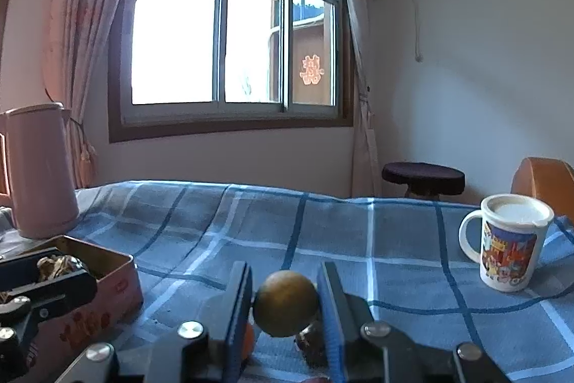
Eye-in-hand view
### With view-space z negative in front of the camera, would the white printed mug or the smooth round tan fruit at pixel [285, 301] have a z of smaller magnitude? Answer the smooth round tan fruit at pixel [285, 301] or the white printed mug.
the smooth round tan fruit

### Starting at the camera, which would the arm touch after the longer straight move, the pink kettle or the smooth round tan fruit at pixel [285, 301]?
the pink kettle

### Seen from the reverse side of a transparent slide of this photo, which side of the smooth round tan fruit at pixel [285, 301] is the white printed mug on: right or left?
left

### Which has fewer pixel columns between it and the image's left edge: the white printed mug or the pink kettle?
the pink kettle

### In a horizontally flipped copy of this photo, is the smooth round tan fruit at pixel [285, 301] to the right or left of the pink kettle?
left

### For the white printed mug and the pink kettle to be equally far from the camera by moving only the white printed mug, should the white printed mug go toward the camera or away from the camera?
away from the camera

